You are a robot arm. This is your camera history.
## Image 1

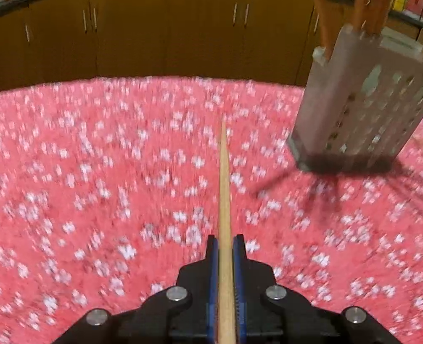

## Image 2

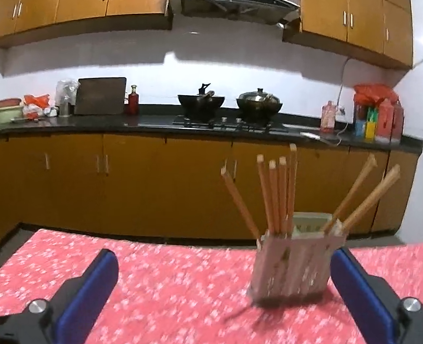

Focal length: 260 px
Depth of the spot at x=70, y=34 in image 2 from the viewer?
167.8 centimeters
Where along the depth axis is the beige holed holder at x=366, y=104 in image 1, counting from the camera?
18.4 centimeters
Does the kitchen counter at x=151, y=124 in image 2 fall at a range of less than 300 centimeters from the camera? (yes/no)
yes
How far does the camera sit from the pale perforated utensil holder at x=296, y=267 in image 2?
35.7 centimeters
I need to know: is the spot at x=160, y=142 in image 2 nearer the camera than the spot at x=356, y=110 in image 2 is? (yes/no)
yes
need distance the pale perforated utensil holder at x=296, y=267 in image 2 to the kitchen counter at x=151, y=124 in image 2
129.3 centimeters
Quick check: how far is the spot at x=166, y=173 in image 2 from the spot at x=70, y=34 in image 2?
147.2 centimeters
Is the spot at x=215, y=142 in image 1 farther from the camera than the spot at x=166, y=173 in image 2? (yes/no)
no
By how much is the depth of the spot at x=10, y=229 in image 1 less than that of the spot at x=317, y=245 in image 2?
17.0 centimeters
